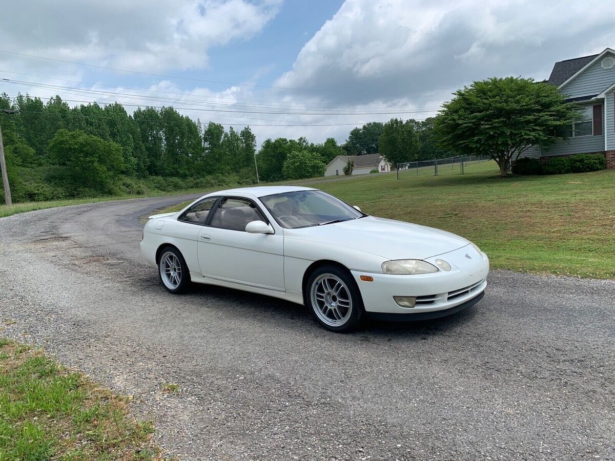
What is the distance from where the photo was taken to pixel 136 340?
4.46 m

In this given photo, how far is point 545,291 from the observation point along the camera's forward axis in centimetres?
557

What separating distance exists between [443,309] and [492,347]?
527mm

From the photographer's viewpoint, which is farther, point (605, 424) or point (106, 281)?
point (106, 281)

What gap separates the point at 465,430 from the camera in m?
2.74

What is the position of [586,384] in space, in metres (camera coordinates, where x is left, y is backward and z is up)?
(-2.00, -3.21, -1.11)

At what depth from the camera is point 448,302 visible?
4215 millimetres

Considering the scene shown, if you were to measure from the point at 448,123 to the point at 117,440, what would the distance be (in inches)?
907

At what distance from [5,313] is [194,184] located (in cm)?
7157

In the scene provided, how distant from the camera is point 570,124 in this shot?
23.5 m

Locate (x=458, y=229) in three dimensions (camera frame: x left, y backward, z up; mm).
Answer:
(-3691, -10945, 19)

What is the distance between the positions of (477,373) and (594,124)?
82.5ft

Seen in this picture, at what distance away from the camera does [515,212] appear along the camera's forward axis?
12461 mm

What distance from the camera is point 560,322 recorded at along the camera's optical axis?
4473 mm

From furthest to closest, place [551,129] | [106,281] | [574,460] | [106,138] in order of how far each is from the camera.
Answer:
[106,138]
[551,129]
[106,281]
[574,460]

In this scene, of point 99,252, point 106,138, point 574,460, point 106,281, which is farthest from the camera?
point 106,138

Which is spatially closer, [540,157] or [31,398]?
[31,398]

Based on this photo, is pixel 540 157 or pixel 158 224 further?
pixel 540 157

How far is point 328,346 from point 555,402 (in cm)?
186

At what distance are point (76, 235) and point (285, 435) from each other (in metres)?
12.0

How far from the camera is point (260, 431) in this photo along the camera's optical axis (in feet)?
9.29

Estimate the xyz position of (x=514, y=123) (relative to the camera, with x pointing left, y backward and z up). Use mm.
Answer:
(-10068, -21734, 5189)

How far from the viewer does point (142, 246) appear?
6809 millimetres
